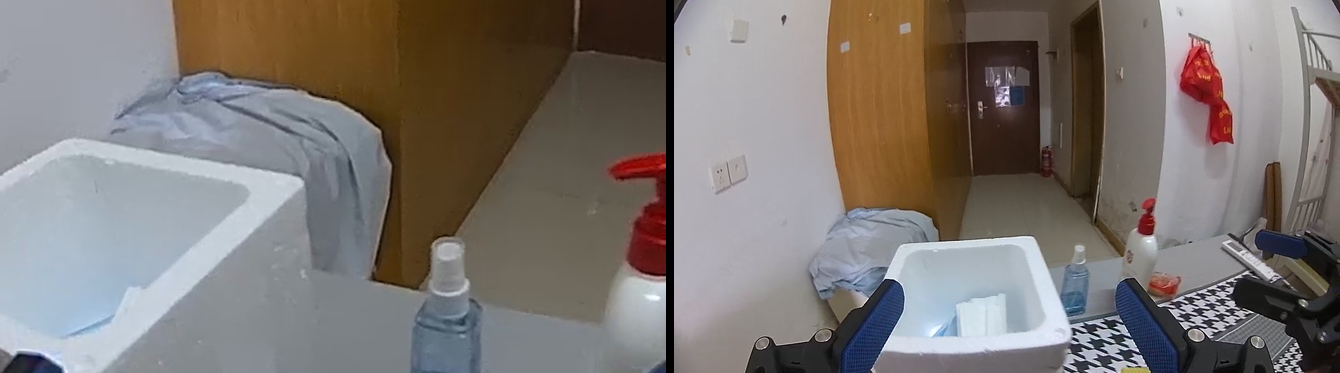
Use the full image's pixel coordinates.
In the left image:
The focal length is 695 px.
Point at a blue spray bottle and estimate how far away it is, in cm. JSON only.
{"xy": [447, 364], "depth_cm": 36.7}
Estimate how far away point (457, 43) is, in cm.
176.6
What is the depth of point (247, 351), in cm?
32.0
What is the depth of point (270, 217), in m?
0.326
